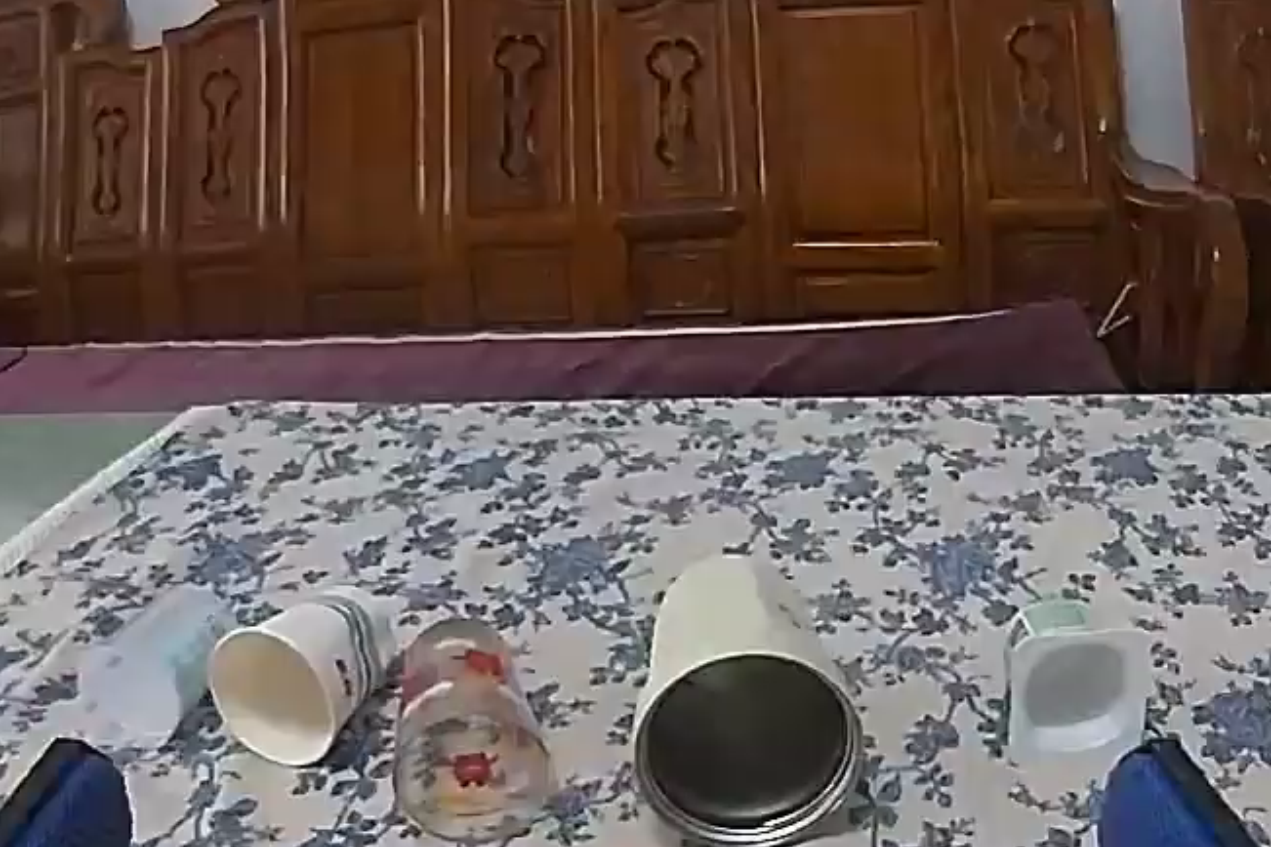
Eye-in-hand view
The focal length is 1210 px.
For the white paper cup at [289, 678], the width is 6.3 centimeters.
